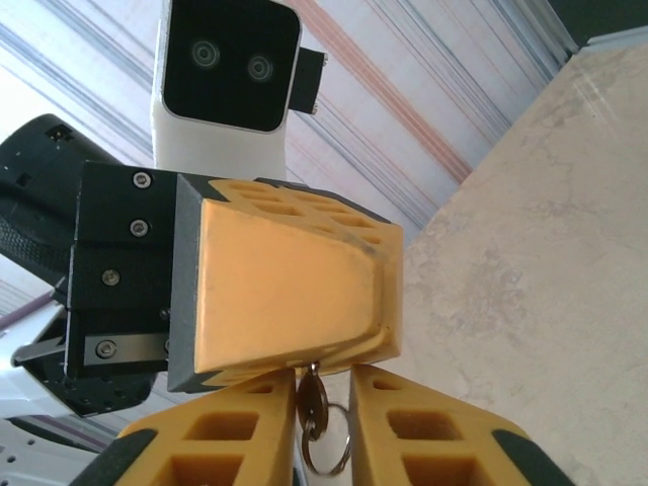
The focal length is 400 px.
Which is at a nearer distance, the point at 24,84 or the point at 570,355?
the point at 570,355

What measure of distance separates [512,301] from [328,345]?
41.2cm

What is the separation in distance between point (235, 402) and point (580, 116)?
1.951 ft

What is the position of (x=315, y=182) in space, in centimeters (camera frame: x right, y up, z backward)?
(-1.7, 9.6, -64.9)

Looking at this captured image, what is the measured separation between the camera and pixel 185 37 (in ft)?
0.404

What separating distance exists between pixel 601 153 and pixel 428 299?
265 mm

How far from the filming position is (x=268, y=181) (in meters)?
0.118

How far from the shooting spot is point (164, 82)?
125 millimetres

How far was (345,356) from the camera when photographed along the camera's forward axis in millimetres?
74

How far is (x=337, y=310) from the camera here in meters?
0.065

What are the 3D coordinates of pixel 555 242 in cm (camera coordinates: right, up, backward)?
(24.9, -0.1, -42.6)

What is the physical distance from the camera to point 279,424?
6.6 cm

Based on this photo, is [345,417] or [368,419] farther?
[345,417]

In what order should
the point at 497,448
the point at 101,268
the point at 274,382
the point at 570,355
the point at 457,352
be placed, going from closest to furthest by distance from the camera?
1. the point at 497,448
2. the point at 274,382
3. the point at 101,268
4. the point at 570,355
5. the point at 457,352

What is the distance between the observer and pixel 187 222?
89mm

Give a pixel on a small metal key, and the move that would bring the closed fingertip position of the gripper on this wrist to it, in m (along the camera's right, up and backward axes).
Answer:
(311, 397), offset (-0.004, 0.002, 0.008)

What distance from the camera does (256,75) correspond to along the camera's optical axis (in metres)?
0.135

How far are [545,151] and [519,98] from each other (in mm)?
206
